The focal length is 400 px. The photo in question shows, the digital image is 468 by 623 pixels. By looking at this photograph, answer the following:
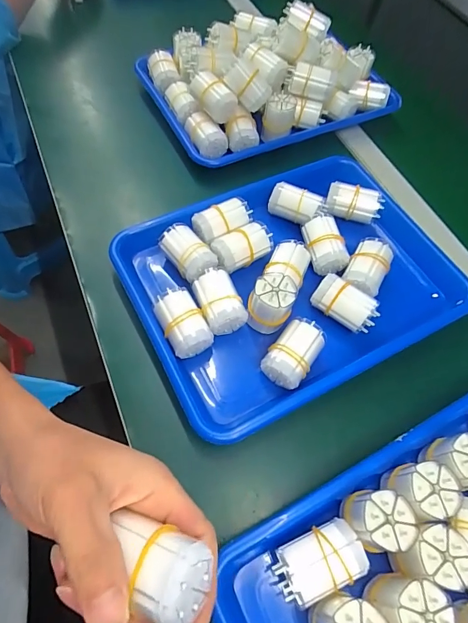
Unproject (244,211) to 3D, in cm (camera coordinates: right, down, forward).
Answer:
(1.2, -11.2, 45.0)

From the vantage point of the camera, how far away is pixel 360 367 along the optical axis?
0.380 metres

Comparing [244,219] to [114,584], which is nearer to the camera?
[114,584]

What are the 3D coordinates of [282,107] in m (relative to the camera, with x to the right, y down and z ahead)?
(0.061, -0.259, 0.506)

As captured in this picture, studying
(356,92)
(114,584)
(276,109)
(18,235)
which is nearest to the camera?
(114,584)

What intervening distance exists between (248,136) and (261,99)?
0.147 ft

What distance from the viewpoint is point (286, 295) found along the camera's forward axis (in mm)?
367

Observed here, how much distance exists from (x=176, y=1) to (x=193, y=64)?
368 mm

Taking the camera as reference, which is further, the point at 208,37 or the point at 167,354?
the point at 208,37

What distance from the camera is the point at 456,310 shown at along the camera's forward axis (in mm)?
422

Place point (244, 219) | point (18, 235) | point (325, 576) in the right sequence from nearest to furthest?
point (325, 576) < point (244, 219) < point (18, 235)

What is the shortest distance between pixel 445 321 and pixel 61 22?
2.677ft

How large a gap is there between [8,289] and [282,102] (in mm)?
1044

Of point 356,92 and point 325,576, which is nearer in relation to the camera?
point 325,576

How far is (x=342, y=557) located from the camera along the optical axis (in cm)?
29.5

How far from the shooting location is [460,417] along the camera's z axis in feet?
1.211

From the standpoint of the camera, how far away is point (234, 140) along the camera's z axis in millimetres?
511

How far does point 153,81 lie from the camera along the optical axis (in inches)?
22.23

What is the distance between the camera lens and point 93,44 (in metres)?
0.678

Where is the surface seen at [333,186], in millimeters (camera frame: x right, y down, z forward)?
(117, -148, 477)

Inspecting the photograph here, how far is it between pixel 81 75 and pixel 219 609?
73.2cm

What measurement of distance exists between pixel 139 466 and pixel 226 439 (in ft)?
0.397

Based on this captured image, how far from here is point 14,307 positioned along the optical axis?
49.07 inches
